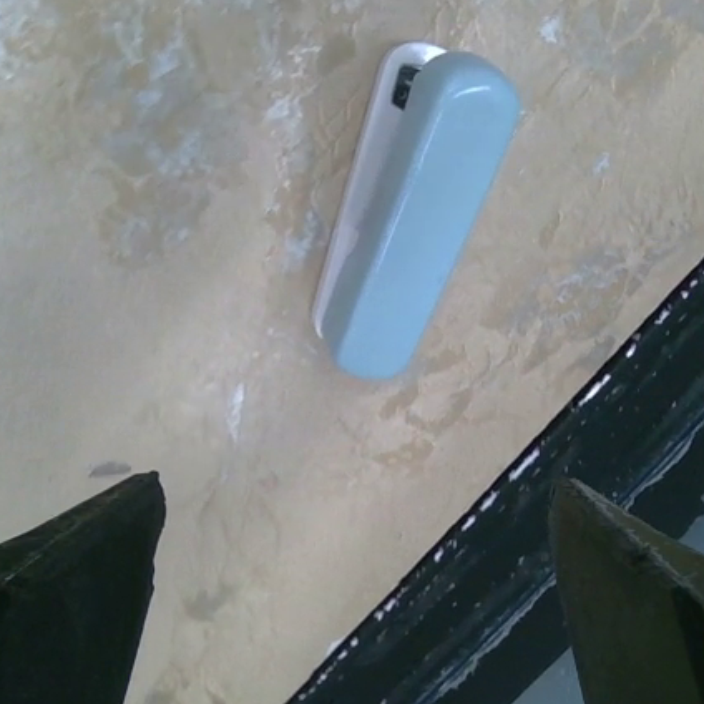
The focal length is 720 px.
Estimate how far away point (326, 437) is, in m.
0.286
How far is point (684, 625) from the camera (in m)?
0.082
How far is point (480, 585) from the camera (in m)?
0.344
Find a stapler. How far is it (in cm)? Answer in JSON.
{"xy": [419, 203], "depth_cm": 20.5}
